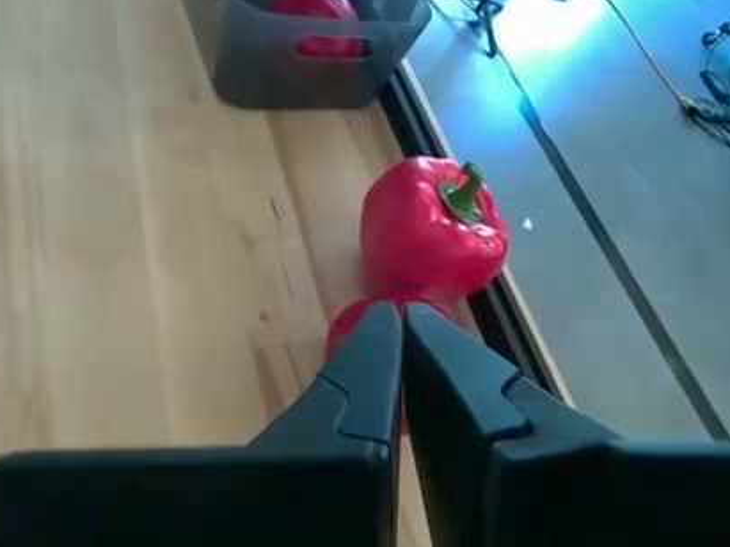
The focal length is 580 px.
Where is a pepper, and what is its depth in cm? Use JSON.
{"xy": [434, 228], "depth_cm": 28.2}
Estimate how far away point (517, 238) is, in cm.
170.5
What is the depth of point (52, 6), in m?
0.379
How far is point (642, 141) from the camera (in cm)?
232.3
